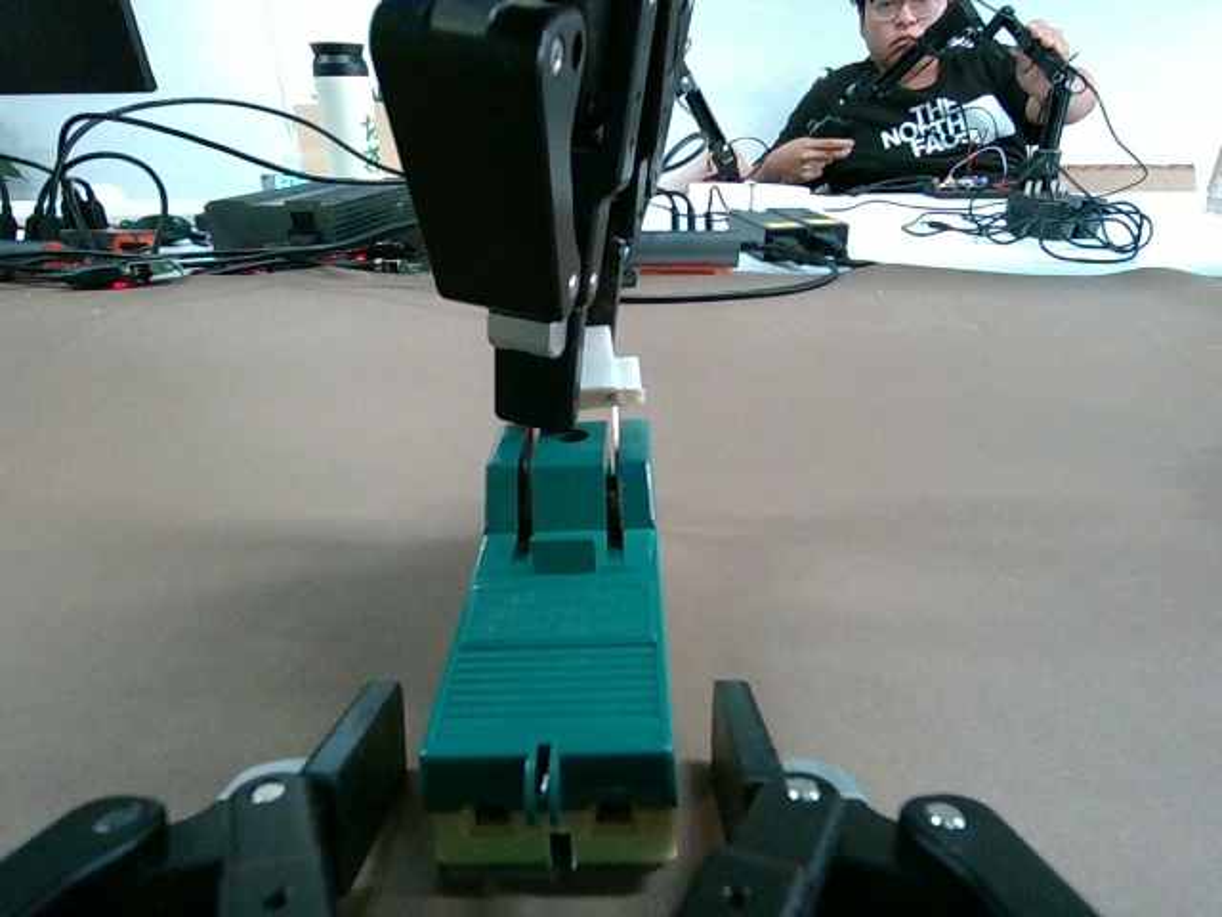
Operator: Hey, how wide's the load switch? Give it in inches. Just the number.
Robot: 1.7
Operator: Please, the length of the load switch? Give it in inches. Just the number.
Robot: 4.1
Operator: What's the depth to the load switch? Give it in inches. Just the number.
Robot: 5.5
